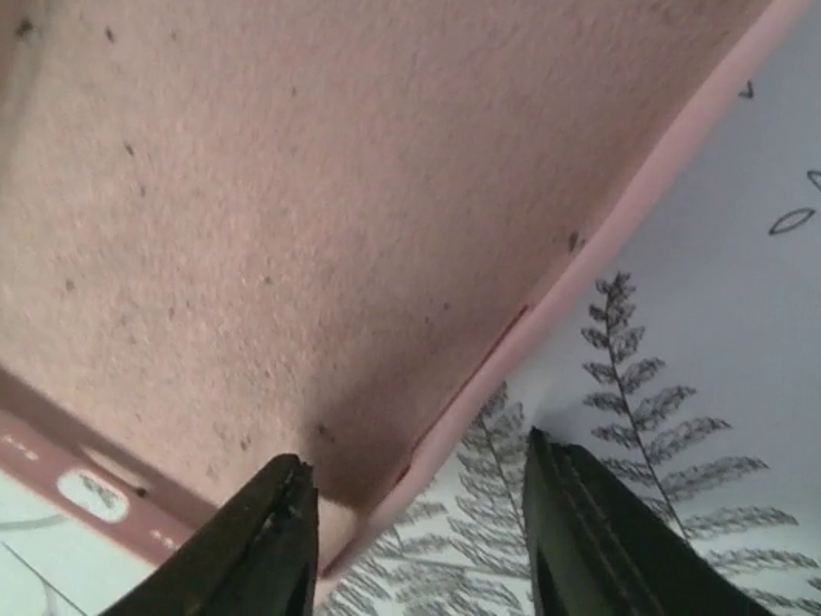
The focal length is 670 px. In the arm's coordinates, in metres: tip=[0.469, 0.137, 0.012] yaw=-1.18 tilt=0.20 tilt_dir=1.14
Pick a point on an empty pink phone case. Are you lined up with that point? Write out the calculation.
Empty pink phone case: at (273, 153)
Going straight down, the gripper lands at: (434, 486)
Gap right in the picture ~ -0.020 m
Gap up in the picture ~ 0.047 m
Picture right, in the arm's axes = (cos(yaw), sin(yaw)) = (cos(-1.18), sin(-1.18)) = (0.381, -0.925)
Picture up, in the arm's axes = (-sin(yaw), cos(yaw)) = (0.925, 0.381)
Move = gap right * picture right + gap up * picture up = -0.020 * (0.381, -0.925) + 0.047 * (0.925, 0.381) = (0.036, 0.036) m
New position = tip + move = (0.469, 0.137) + (0.036, 0.036) = (0.505, 0.173) m
Distance to move = sqrt(0.036**2 + 0.036**2) = 0.051 m
Lined up (within 0.02 m)? 0.051 >= 0.02, so no
